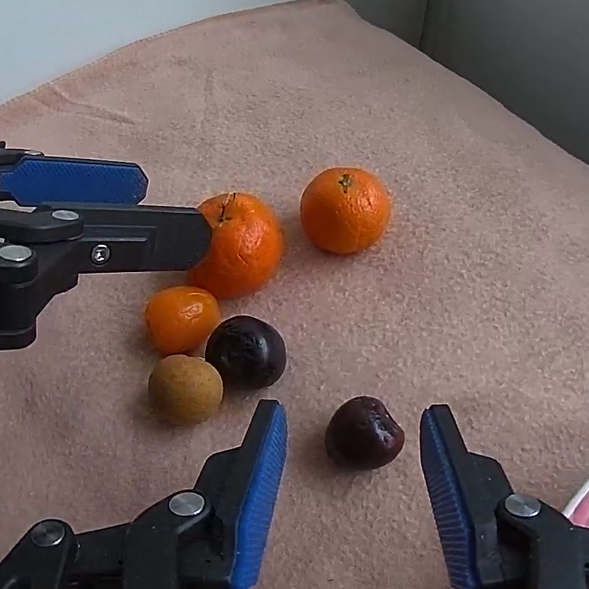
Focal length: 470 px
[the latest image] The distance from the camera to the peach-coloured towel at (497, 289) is 19 cm.
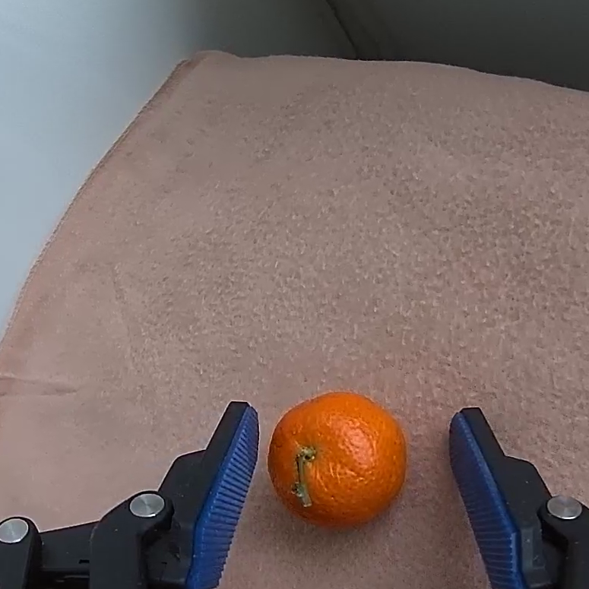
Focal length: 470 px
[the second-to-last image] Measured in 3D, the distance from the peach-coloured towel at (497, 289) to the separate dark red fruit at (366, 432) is 9 cm.
